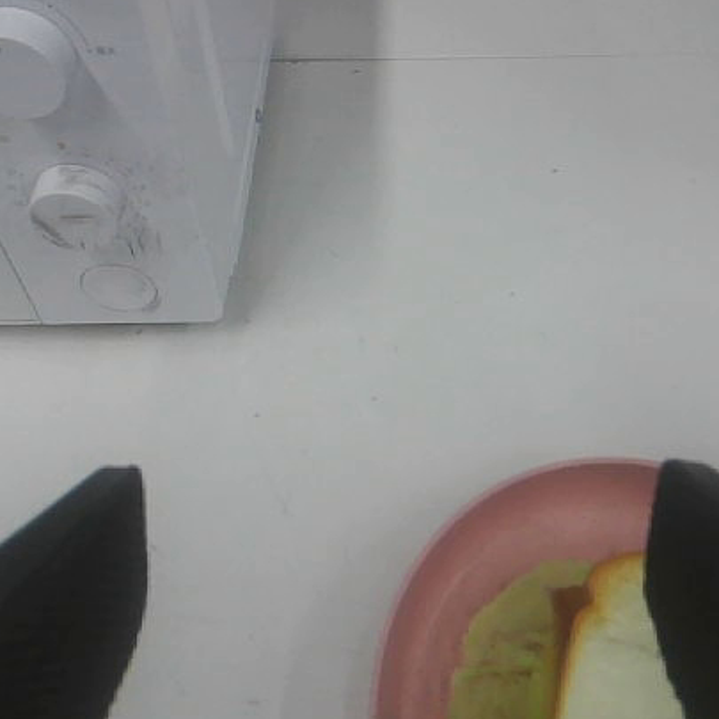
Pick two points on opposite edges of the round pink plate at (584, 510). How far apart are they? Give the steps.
Physical size ≈ 14.6 cm
Opposite edges: (373, 709), (623, 459)
Size in pixels = √((623 − 373)² + (709 − 459)²) = 354 px
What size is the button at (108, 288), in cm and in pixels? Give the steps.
Physical size ≈ 3.6 cm
Opposite edges: (82, 288), (157, 288)
Size in pixels = 157 − 82 = 75 px
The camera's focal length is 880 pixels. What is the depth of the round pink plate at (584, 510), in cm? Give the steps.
Depth = focal length × physical size / size in pixels = 880 × 14.6 / 354 = 36.3 cm
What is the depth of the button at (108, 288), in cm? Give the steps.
Depth = focal length × physical size / size in pixels = 880 × 3.6 / 75 = 42.2 cm
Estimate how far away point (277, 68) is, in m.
0.622
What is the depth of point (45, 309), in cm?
44.9
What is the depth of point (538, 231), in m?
0.519
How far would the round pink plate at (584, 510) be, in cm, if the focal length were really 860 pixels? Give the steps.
Depth = focal length × physical size / size in pixels = 860 × 14.6 / 354 = 35.5 cm
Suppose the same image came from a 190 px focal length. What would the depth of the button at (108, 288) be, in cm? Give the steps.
Depth = focal length × physical size / size in pixels = 190 × 3.6 / 75 = 9.1 cm
